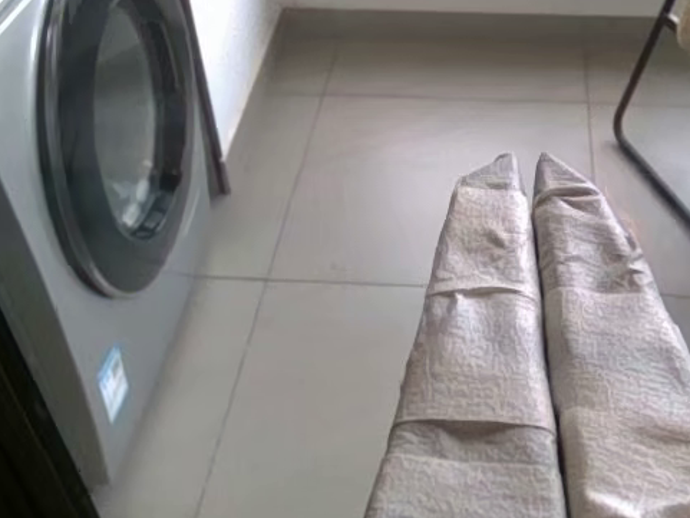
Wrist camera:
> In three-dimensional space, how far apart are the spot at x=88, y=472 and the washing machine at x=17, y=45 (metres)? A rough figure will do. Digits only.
0.6
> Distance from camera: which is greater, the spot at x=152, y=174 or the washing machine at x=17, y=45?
spot at x=152, y=174
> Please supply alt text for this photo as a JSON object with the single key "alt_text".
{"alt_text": "Two fabric-covered gripper fingers above a tiled floor, with a front-loading washing machine on the left."}
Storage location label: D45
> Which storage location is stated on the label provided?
D45
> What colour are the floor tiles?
The floor tiles are grey.
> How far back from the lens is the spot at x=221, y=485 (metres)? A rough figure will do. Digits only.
1.3
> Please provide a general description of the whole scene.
The photo shows an indoor area with a tiled floor and a front-loading appliance with a round door on the left. Two long, tapered gripper fingers wrapped in textured fabric extend into view from the lower right. A dark metal frame, apparently part of a piece of furniture, is partly visible at the upper right.
